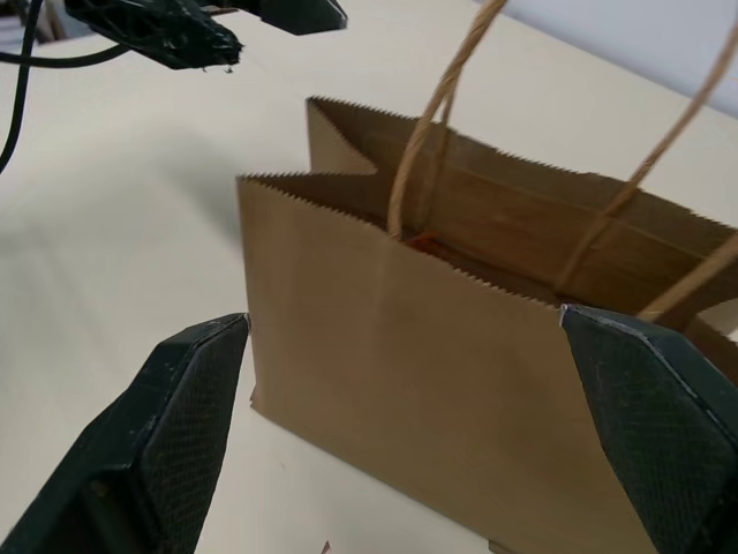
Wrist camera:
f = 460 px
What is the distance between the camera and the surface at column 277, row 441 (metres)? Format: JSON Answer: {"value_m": 0.246}
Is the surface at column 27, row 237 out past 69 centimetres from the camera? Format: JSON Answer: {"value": false}
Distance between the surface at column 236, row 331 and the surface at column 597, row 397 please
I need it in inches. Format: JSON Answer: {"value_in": 2.8}
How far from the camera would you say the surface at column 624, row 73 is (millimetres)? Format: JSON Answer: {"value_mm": 582}
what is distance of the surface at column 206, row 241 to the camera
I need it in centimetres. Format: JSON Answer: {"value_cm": 33.6}
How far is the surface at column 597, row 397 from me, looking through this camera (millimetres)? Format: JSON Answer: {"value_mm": 86}
